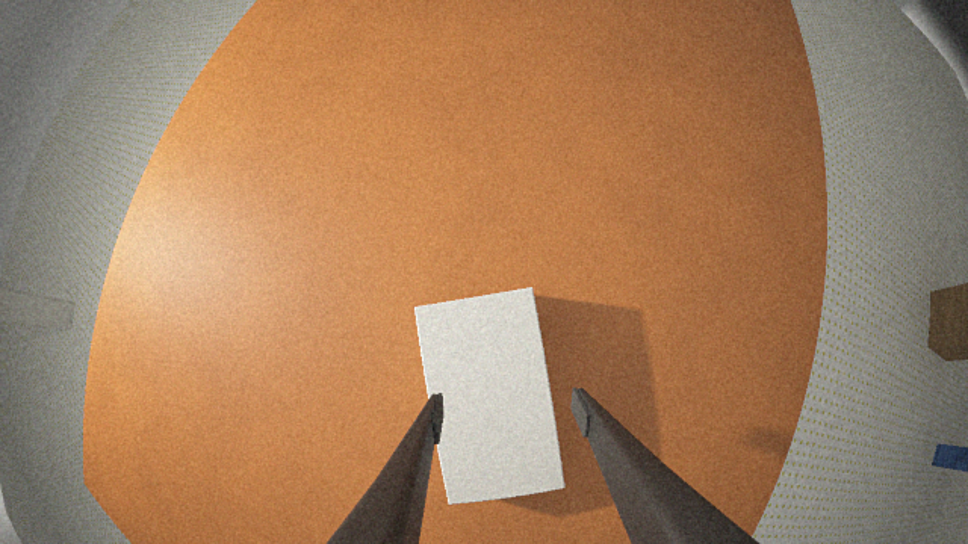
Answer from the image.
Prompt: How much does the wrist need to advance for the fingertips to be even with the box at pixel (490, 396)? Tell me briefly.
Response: Something like 40 millimeters.

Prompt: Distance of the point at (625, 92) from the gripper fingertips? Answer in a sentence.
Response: That's about 249 millimeters.

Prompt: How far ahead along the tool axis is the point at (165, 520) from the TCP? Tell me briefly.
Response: Approx. 29 millimeters.

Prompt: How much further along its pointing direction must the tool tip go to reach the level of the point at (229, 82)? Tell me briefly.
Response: 184 millimeters along the approach axis.

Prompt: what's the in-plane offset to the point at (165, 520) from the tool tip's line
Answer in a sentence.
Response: 328 millimeters to the left and 201 millimeters down should do it.

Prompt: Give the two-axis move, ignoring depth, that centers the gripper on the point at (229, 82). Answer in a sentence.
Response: Move 279 millimeters to the left and 231 millimeters up to align with the point at (229, 82).

